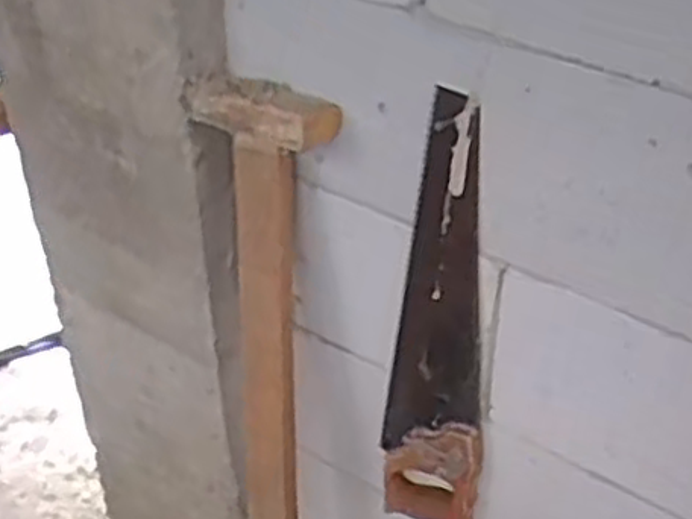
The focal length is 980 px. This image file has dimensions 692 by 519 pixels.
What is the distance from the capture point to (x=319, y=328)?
1.10 m

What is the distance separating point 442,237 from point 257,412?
328mm

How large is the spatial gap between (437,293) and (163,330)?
1.358ft

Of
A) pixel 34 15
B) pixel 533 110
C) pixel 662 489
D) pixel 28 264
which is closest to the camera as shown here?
pixel 533 110

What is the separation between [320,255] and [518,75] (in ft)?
1.10

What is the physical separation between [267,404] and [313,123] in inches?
12.48

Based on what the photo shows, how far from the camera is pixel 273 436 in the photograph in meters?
1.09

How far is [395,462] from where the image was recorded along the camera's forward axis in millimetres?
1085

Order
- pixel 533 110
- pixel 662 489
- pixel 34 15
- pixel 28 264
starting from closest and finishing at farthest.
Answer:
pixel 533 110 → pixel 662 489 → pixel 34 15 → pixel 28 264

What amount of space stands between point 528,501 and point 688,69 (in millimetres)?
499

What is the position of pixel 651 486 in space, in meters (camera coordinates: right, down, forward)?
(0.284, 0.211, 0.882)

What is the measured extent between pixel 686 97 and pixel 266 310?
493 millimetres

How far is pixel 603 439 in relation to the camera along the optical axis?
0.90 meters

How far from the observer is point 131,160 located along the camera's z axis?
1.07 meters

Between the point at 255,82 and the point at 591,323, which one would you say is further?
the point at 255,82

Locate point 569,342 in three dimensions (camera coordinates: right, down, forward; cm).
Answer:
(20.1, 7.4, 86.7)

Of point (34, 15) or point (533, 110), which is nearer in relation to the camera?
point (533, 110)

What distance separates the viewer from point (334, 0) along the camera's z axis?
0.86 m

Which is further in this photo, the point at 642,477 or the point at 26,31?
the point at 26,31

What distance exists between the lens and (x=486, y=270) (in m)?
0.89

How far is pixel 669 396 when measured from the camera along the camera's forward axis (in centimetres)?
82.1

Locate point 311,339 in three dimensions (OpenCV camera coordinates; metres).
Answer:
(-0.038, 0.090, 1.114)

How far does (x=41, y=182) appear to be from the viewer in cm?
121.3
